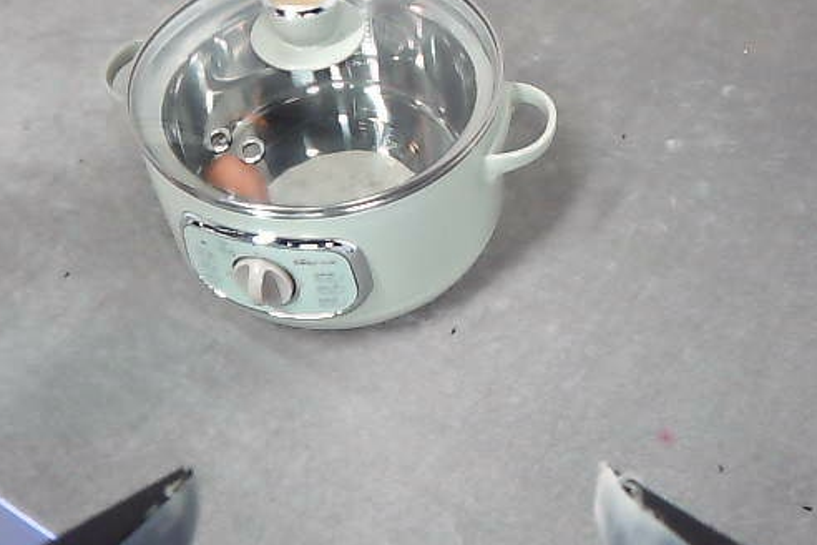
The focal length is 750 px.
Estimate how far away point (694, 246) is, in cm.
55.5
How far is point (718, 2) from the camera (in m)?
0.698
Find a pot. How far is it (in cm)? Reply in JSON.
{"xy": [415, 230], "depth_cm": 44.9}
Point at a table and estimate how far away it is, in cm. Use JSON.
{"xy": [699, 364], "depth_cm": 50.5}
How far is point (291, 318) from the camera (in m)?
0.479
